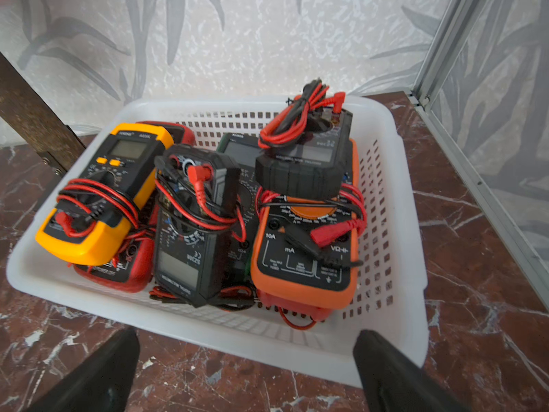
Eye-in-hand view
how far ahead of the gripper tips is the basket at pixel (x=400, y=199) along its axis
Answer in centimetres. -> 11.2 cm in the pointing direction.
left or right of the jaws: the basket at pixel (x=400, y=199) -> My answer: right.
